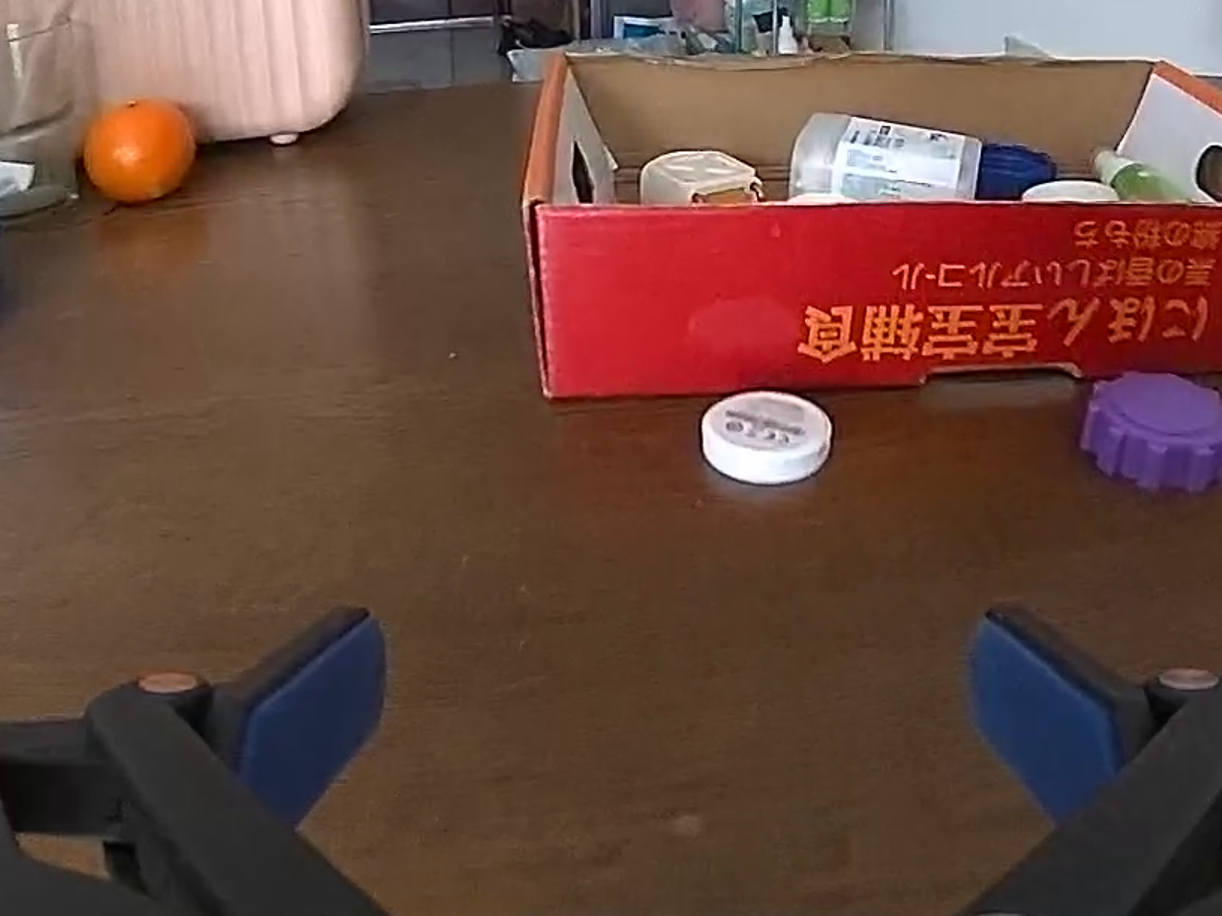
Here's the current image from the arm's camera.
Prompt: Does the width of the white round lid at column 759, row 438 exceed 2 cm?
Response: Yep

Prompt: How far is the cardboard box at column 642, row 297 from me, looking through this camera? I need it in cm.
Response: Looks like 35.9 cm.

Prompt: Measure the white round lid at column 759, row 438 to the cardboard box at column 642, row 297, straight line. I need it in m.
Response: Somewhere around 0.060 m.

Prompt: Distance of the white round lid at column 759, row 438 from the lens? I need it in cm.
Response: The depth is 34.1 cm.

